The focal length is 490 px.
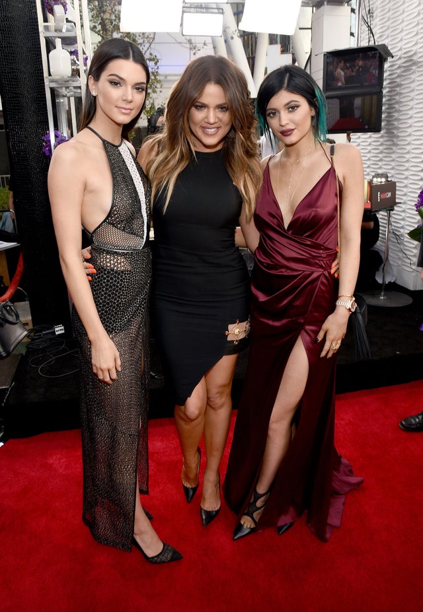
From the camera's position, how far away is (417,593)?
1682 millimetres

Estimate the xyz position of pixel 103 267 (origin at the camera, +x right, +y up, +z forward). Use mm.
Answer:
(-336, 119, 1523)

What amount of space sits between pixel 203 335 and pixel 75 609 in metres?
1.03

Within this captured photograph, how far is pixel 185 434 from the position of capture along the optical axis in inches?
79.9

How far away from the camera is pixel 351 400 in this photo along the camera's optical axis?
3047 millimetres

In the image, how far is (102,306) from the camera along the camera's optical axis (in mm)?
1546

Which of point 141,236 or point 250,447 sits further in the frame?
point 250,447

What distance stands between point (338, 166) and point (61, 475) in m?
1.88

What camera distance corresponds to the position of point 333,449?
6.77ft

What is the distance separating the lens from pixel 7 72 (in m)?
3.42

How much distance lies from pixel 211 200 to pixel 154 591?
1.40m

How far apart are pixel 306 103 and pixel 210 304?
78cm

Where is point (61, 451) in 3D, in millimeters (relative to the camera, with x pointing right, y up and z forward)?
(-788, -769, 2580)

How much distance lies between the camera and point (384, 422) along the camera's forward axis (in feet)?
9.12

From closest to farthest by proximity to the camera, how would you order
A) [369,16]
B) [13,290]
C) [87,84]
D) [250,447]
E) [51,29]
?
[87,84] < [250,447] < [51,29] < [13,290] < [369,16]

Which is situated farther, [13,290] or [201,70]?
[13,290]

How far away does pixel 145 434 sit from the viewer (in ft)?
6.28

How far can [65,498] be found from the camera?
221 cm

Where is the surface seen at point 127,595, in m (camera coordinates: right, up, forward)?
(-0.29, -1.01, 1.70)

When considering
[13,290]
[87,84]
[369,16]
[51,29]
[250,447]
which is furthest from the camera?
[369,16]

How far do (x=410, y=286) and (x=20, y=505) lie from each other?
421 cm

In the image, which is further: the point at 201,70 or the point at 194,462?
the point at 194,462

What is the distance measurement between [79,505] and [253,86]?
23.5 feet
